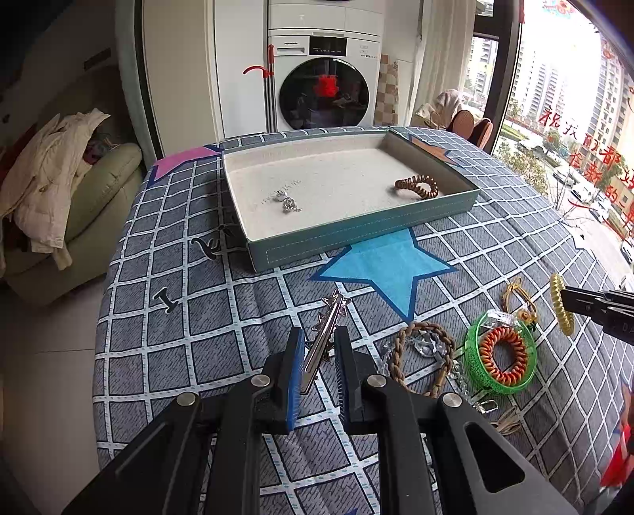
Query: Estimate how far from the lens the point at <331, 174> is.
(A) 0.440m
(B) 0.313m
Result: (B) 0.313m
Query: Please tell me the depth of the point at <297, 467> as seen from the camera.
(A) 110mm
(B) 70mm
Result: (A) 110mm
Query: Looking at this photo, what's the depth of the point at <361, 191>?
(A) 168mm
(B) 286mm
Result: (B) 286mm
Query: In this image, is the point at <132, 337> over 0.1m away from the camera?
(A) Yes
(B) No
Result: (A) Yes
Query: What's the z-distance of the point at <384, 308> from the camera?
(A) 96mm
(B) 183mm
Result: (B) 183mm
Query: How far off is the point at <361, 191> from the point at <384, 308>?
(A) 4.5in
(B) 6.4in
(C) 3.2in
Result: (B) 6.4in
